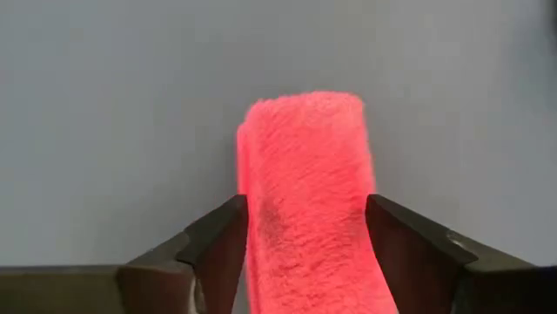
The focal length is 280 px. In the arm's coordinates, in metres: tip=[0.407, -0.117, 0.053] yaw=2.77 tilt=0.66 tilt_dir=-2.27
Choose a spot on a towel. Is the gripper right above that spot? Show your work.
Towel: pixel (305, 201)
Spot straight below the gripper: (301, 210)
Error right in the image ~ 0.001 m
Error up in the image ~ 0.004 m
Image right, in the arm's axes = (cos(yaw), sin(yaw)) = (cos(2.77), sin(2.77)) = (-0.932, 0.363)
Image up, in the arm's axes = (-sin(yaw), cos(yaw)) = (-0.363, -0.932)
Move = error right * image right + error up * image up = 0.001 * (-0.932, 0.363) + 0.004 * (-0.363, -0.932) = (-0.002, -0.003) m
New position = tip + move = (0.407, -0.117) + (-0.002, -0.003) = (0.405, -0.120) m
Length of the move = sqrt((-0.002)**2 + (-0.003)**2) = 0.004 m
Lined up (within 0.02 m)? 0.004 < 0.02, so yes
